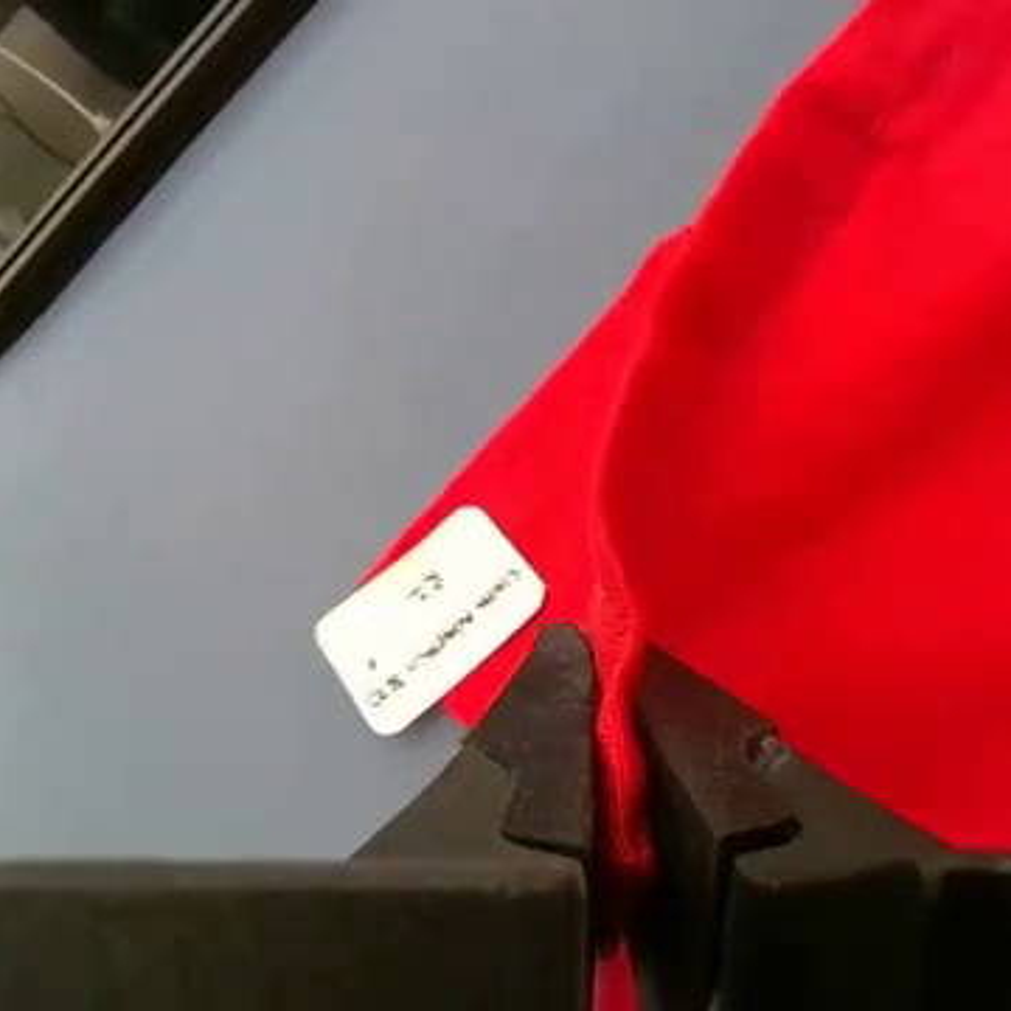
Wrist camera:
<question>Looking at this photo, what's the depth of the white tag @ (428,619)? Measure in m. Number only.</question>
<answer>0.224</answer>
